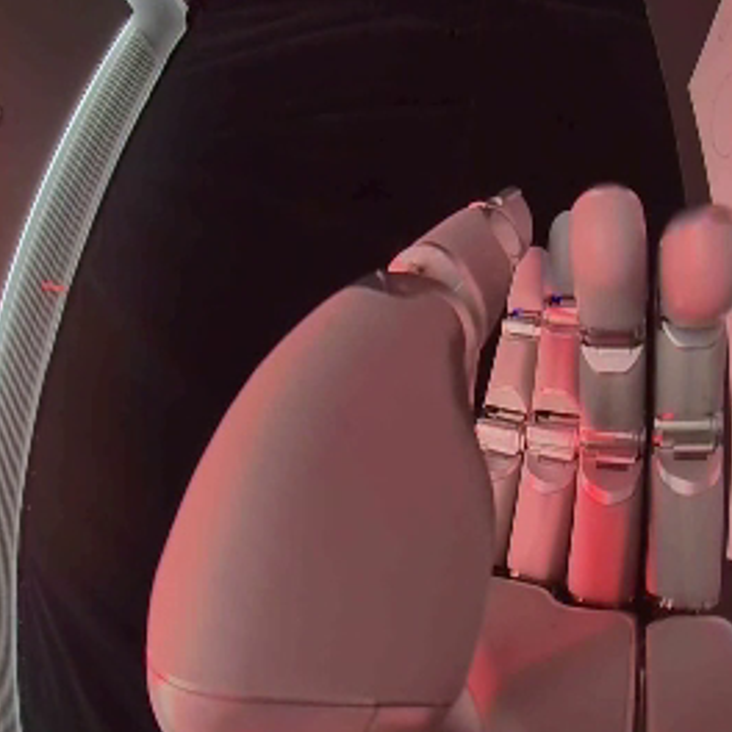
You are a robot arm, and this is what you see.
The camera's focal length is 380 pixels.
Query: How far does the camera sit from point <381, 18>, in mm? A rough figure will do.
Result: Roughly 965mm.
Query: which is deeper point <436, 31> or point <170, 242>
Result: Point <170, 242>.
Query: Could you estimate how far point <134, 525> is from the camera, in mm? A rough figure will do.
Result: Roughly 927mm.
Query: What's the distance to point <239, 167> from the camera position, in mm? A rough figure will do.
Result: Roughly 1022mm.
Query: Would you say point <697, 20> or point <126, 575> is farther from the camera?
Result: Point <126, 575>.
